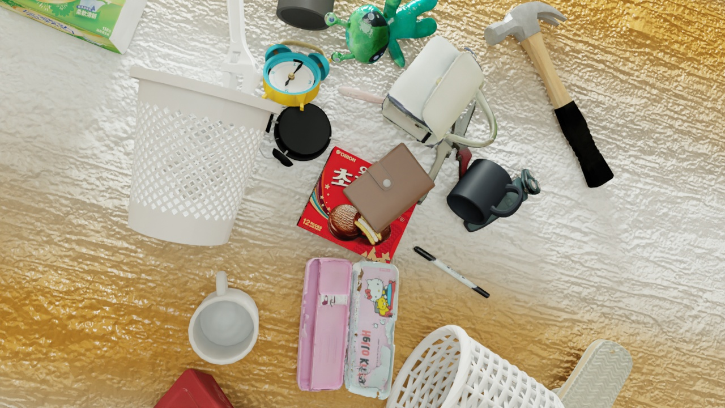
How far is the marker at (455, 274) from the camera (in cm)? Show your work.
Opposite edges: (414, 247), (489, 297)
Real span across the line of sight ≈ 14.6 cm
Span in pixels = √((489 - 414)² + (297 - 247)²) = 90 px
Focal length ≈ 520 px
Distance = focal length × real span / span in pixels = 520 × 14.6 / 90 = 84.4 cm
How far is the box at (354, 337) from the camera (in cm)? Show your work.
Opposite edges: (348, 260), (348, 390)
Real span across the line of sight ≈ 19.7 cm
Span in pixels = 390 - 260 = 130 px
Distance = focal length × real span / span in pixels = 520 × 19.7 / 130 = 78.8 cm
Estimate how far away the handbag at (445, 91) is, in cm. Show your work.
Opposite edges: (381, 113), (492, 113)
Real span across the line of sight ≈ 17.1 cm
Span in pixels = 492 - 381 = 111 px
Distance = focal length × real span / span in pixels = 520 × 17.1 / 111 = 80.1 cm
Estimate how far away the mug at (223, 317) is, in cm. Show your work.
Opposite edges: (244, 292), (205, 360)
Real span across the line of sight ≈ 11.3 cm
Span in pixels = √((244 - 205)² + (360 - 292)²) = 78 px
Distance = focal length × real span / span in pixels = 520 × 11.3 / 78 = 75.3 cm
